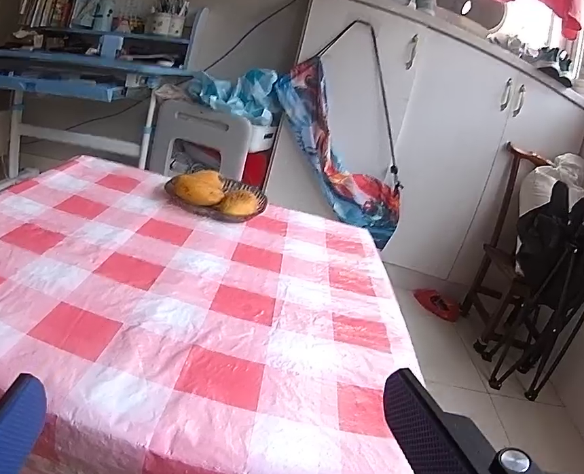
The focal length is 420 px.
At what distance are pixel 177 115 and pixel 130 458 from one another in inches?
50.66

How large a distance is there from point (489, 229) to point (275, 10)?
114.5 centimetres

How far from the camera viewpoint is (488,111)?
4.415 feet

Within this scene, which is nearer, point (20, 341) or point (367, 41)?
point (20, 341)

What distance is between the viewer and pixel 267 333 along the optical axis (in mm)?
342

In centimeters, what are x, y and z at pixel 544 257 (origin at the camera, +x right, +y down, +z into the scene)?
(73.3, 4.5, 104.3)

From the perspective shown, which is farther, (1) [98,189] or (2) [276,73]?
(2) [276,73]

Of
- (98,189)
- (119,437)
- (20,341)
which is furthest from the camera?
(98,189)

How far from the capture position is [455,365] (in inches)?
47.50

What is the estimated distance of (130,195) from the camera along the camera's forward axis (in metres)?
0.538

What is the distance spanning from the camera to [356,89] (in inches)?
51.87

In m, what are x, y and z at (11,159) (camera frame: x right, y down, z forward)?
(-1.120, -0.338, 1.399)

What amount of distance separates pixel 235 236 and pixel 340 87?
97.1 centimetres

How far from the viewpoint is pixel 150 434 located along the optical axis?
20.6 centimetres

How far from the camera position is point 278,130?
4.496 ft

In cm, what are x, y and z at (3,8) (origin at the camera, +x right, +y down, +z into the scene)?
(-123.1, -107.6, 133.9)

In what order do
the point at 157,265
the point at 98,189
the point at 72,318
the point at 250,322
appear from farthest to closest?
the point at 98,189, the point at 157,265, the point at 250,322, the point at 72,318

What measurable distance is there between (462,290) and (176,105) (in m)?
1.281

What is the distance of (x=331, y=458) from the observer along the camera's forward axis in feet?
0.750

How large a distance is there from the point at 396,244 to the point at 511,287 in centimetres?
46.4

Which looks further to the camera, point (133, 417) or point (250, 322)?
point (250, 322)

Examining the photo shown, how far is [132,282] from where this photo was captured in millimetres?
351

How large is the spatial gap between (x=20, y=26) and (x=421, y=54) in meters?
1.495
